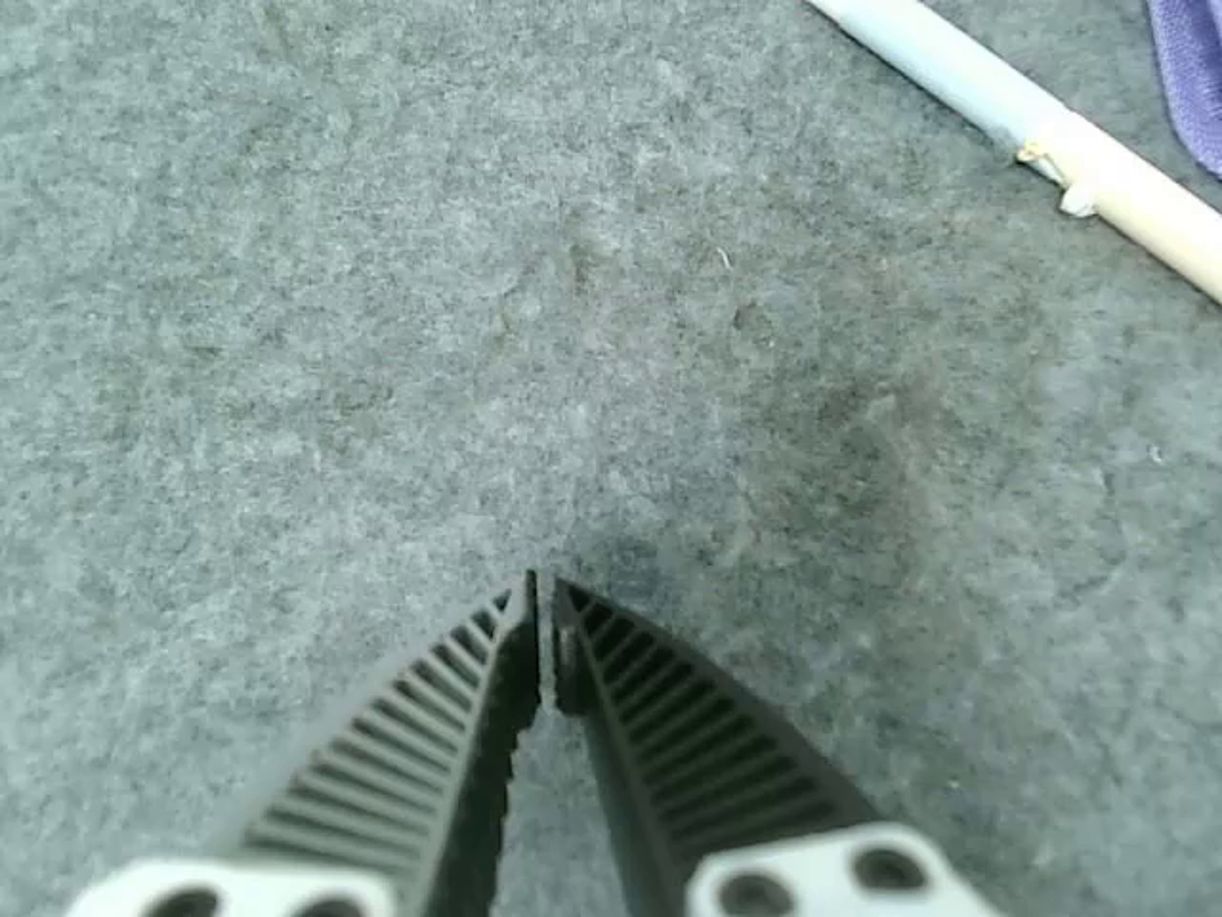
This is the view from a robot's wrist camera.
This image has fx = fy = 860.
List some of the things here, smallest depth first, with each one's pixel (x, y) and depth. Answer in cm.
- white stick: [1100, 174], 17.2 cm
- purple fabric: [1188, 33], 19.0 cm

